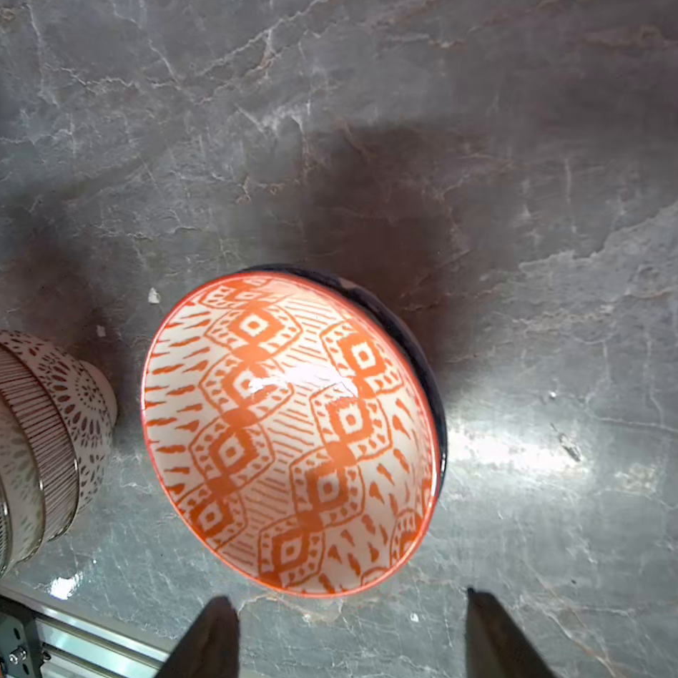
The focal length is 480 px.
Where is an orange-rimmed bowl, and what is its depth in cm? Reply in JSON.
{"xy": [289, 423], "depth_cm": 22.5}
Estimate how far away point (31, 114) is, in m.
0.262
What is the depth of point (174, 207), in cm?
24.6
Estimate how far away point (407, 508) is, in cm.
17.5
